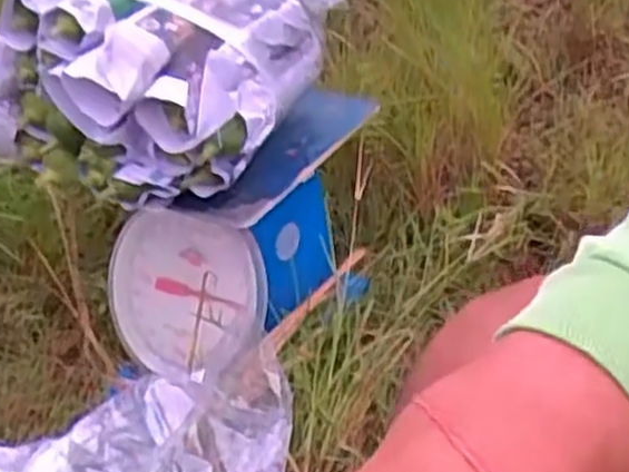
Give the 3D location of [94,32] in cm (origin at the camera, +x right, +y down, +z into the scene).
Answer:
(-17.6, -16.4, 70.8)

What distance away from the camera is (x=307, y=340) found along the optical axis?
869 mm

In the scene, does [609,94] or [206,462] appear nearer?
[206,462]

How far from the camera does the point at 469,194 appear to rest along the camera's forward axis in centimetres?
103.6

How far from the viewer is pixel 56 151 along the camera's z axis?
816 millimetres

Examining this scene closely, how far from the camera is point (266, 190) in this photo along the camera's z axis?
0.803m

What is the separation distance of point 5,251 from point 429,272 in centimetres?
50.5

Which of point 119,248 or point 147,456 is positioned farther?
point 119,248

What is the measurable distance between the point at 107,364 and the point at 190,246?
0.673 ft

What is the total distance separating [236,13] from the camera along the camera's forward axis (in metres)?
0.750

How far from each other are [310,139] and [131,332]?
0.308 meters

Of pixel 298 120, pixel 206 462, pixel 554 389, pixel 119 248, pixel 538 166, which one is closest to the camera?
pixel 554 389

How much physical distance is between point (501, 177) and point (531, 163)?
64mm

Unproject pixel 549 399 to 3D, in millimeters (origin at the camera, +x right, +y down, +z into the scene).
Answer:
(66, 46, 239)

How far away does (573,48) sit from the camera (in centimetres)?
138.9

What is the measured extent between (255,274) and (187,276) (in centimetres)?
10.5

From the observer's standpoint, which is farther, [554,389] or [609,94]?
[609,94]

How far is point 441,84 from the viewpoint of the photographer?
1.091 meters

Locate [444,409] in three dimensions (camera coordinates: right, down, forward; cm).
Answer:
(3.8, 5.1, 25.1)

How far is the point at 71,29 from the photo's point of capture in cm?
72.5

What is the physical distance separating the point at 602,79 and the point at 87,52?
0.793 meters

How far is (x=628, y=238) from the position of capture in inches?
11.16

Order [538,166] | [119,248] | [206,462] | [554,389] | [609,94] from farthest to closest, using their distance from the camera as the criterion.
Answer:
[609,94] > [538,166] > [119,248] > [206,462] > [554,389]
